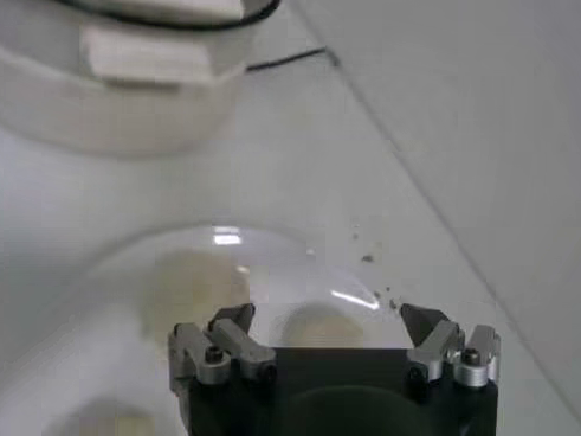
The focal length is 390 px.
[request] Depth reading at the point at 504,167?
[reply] About 0.436 m from the camera.
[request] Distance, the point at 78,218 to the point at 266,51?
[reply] The distance is about 0.303 m.
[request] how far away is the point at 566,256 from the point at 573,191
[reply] Straight line: 0.069 m.
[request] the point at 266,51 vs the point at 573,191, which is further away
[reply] The point at 266,51 lies farther out.
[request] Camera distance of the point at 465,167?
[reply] It's roughly 0.479 m from the lens.
